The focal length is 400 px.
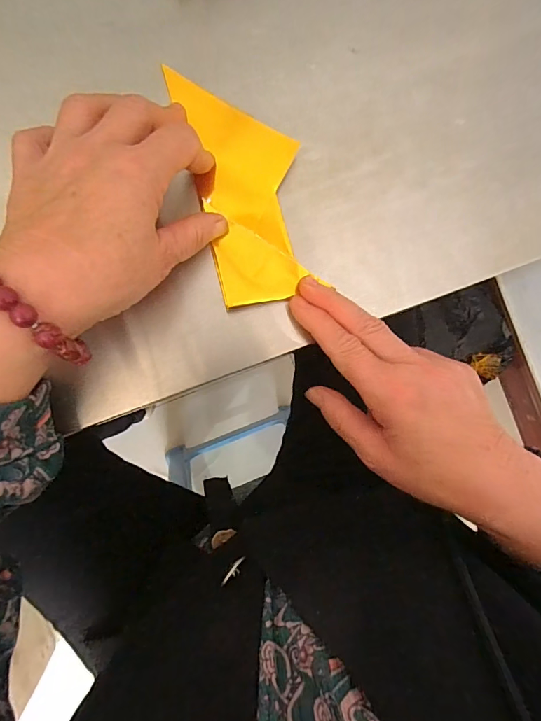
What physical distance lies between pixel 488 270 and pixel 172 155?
22.4cm

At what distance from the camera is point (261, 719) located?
0.551ft

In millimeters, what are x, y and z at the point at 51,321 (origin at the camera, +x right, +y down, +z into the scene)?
(-95, -17, 174)

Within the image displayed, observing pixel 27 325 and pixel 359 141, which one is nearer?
pixel 27 325

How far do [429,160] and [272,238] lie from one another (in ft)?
0.404

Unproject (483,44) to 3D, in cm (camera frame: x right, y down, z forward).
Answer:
(15.2, -22.5, 28.5)

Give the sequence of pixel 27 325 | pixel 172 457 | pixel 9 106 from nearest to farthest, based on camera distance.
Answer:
pixel 27 325 → pixel 9 106 → pixel 172 457

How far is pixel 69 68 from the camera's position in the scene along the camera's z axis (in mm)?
260

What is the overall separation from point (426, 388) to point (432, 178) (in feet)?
0.502

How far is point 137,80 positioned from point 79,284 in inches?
6.75

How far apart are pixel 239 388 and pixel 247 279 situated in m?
0.764

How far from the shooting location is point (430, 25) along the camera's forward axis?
0.941 feet

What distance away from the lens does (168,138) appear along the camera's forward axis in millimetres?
211

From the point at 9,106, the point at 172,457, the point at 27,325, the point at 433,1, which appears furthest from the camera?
the point at 172,457

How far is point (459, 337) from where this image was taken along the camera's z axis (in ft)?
3.241

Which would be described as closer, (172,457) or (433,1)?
(433,1)

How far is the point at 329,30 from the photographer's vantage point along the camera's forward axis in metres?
0.276

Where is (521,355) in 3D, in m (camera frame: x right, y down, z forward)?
(0.608, -0.011, 0.971)

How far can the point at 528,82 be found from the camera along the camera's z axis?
0.288 metres

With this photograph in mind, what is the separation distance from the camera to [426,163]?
10.98 inches

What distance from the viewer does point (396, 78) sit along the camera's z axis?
28.0cm

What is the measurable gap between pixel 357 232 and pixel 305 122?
0.267 ft

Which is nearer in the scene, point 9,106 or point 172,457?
point 9,106
